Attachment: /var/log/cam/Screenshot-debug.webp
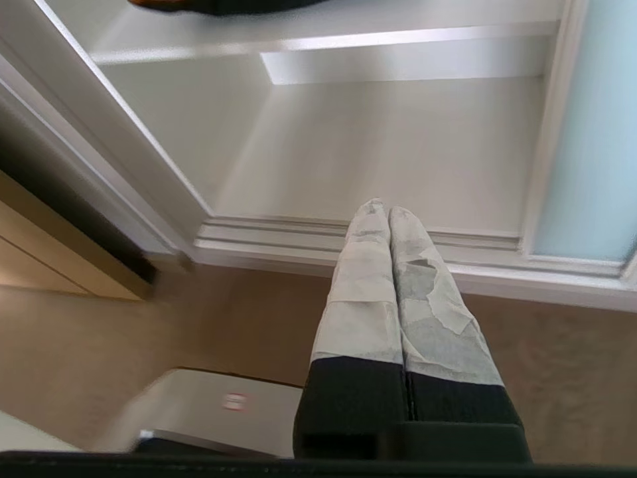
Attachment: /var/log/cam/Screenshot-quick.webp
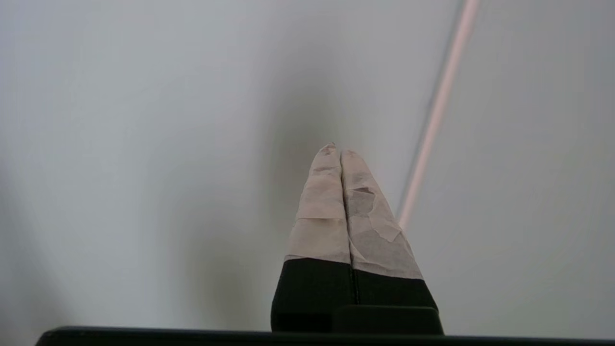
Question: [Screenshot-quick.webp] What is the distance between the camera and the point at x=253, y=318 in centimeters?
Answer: 48.5

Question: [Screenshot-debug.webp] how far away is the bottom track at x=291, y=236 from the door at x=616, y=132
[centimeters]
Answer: 65.1

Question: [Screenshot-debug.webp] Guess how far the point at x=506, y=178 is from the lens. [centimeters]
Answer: 86.7

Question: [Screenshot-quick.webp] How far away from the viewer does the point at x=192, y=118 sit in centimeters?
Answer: 31.8

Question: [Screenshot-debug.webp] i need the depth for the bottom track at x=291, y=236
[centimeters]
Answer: 97.4

